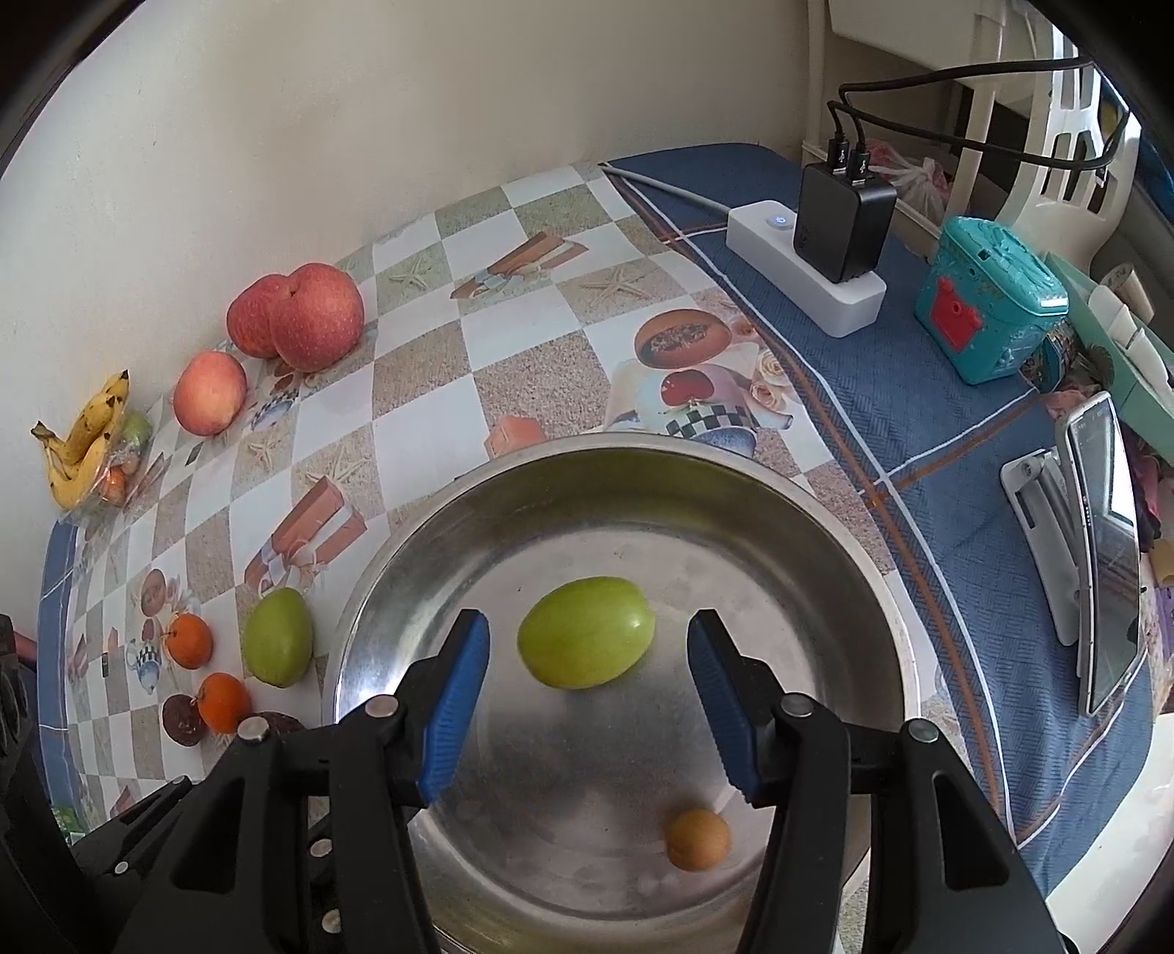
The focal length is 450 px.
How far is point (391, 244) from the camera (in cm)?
32.5
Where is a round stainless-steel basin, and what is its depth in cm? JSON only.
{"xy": [734, 470], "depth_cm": 16.4}
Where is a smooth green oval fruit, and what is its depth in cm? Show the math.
Position in the image: (585, 643)
Edge pixels: (524, 664), (647, 603)
Size in the image = √((647 − 524)² + (664 − 603)²) = 137 px
True size ≈ 4.9 cm
Depth = focal length × true size ÷ size in the image = 450 × 4.9 ÷ 137 = 16.1 cm
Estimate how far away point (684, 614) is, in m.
0.175
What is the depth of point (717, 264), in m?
0.257
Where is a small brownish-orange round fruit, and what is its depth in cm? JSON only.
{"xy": [698, 839], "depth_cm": 12.2}
